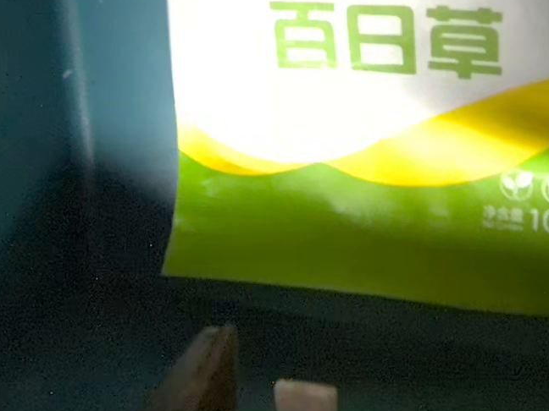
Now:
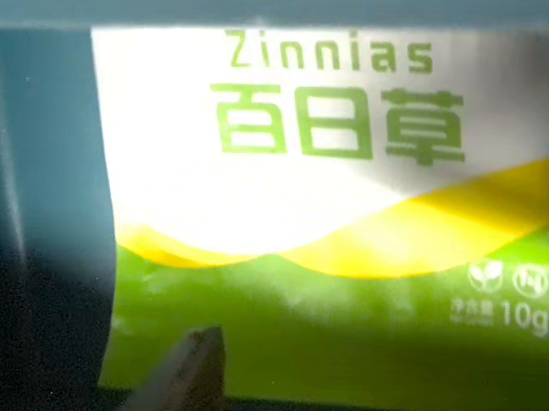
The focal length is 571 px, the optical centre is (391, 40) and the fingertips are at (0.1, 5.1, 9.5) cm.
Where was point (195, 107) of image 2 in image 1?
[256, 23]
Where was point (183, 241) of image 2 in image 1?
[239, 150]
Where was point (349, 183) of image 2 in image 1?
[393, 96]
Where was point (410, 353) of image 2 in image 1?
[446, 254]
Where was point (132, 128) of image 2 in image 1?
[198, 42]
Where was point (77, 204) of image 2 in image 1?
[142, 119]
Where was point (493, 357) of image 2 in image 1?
[522, 259]
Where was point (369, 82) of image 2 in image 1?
[416, 0]
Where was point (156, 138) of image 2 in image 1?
[219, 51]
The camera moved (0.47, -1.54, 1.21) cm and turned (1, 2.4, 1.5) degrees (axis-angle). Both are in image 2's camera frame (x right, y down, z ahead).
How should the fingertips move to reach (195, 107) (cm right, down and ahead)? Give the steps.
In image 1: (256, 23)
Lens distortion: small
Without the rotation = (256, 23) rotated by (-1, -2.4, -1.5) degrees = (230, 37)
Parallax in y = 37 - 107 = -70 px
Pixels from centre = 37 - 40 = -3 px
Depth = (focal length * move down - pixels from centre * move ahead) / parallax = (571 * (-1.54) - (-3) * 1.21) / (-70) = (-879.34 - (-3.63)) / (-70) = -875.71 / (-70) = 12.5 cm
Right of the camera = (x - centre x) * depth / focal length = (195 - 391) * 12.5 / 571 = -4.3 cm
Down from the camera = (y - centre y) * depth / focal length = (107 - 40) * 12.5 / 571 = 1.5 cm
From the fingertips = (right, down, depth) - fingertips = (-4.3, 1.5, 12.5) - (0.1, 5.1, 9.5) = (-4.4, -3.6, 3.0) cm
Would closing now pinch that exact spot? no
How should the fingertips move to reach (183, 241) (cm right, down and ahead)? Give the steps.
In image 1: (239, 150)
Lens distortion: small
Without the rotation = (239, 150) rotated by (-1, -2.4, -1.5) degrees = (216, 166)
Parallax in y = 166 - 241 = -75 px
Pixels from centre = 166 - 40 = 126 px
Depth = (focal length * move down - pixels from centre * move ahead) / parallax = (571 * (-1.54) - 126 * 1.21) / (-75) = (-879.34 - 152.46) / (-75) = -1031.8 / (-75) = 13.8 cm
Right of the camera ~ -5.0 cm
Down from the camera ~ 4.5 cm
From the fingertips = (right, down, depth) - fingertips = (-5.0, 4.5, 13.8) - (0.1, 5.1, 9.5) = (-5.1, -0.6, 4.3) cm
Would closing now pinch that exact spot? no
